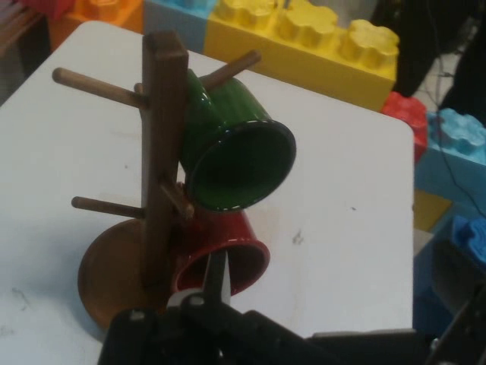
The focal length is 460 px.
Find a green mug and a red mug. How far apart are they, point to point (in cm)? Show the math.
Green mug: at (238, 152), depth ≈ 38.4 cm
Red mug: at (211, 232), depth ≈ 41.4 cm
Gap in the image plane ≈ 7.5 cm
Depth gap = 41.4 − 38.4 = 3.0 cm
Distance = √(gap in the image plane² + depth gap²) = √(7.5² + 3.0²) = 8.1 cm
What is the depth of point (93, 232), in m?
0.539
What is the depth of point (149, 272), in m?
0.462
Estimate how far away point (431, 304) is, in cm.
102.1
